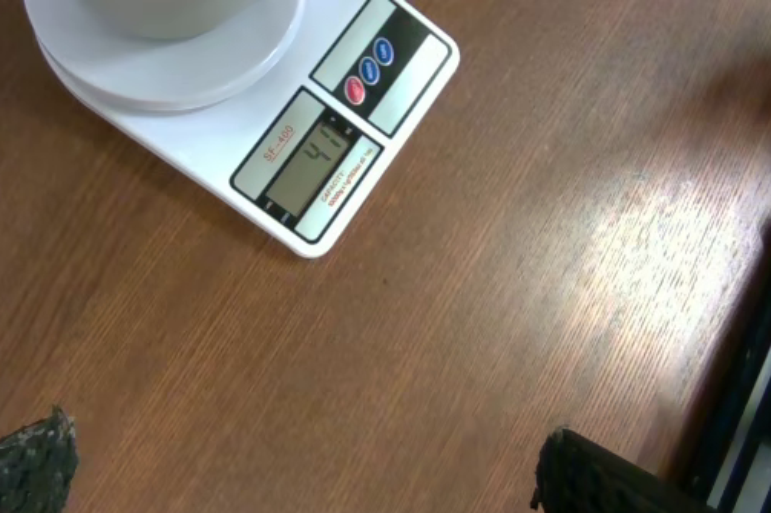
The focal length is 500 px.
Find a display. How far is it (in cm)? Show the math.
Position in the image: (316, 160)
Endpoints: (281, 205), (336, 132)
Apparent size = √((336 - 281)² + (205 - 132)²) = 91 px
Actual size ≈ 5.0 cm
Depth = focal length × actual size / apparent size = 500 × 5.0 / 91 = 27.5 cm
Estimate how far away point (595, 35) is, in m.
0.308
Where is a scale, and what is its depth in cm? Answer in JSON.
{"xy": [278, 104], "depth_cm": 26.3}
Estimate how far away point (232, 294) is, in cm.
26.9
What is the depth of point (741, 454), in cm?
25.6
